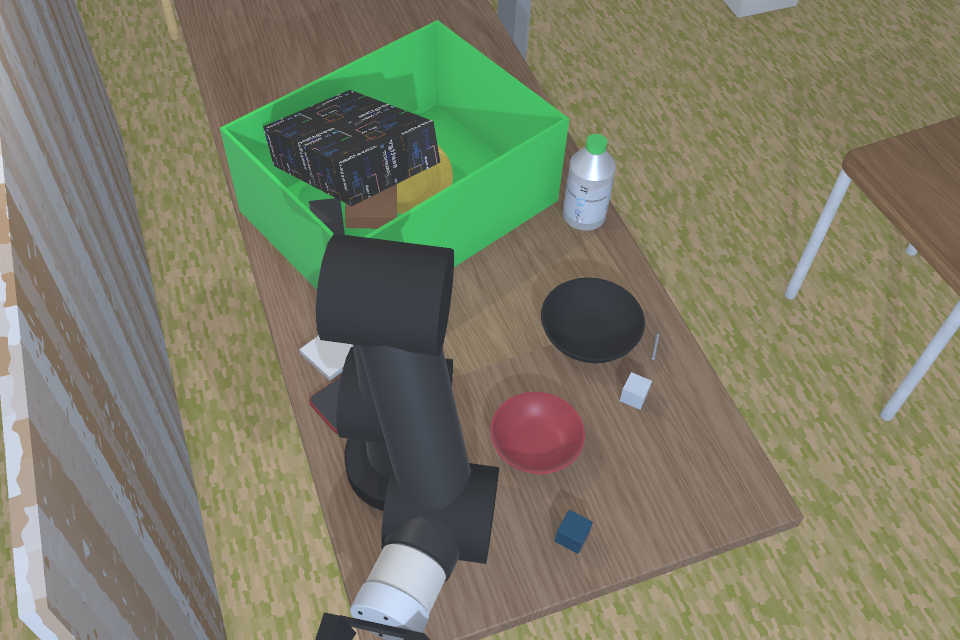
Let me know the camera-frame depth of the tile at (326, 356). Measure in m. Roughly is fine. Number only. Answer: 1.3
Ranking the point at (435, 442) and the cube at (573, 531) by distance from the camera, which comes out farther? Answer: cube at (573, 531)
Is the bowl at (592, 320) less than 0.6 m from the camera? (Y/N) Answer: N.
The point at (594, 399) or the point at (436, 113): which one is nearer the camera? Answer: point at (594, 399)
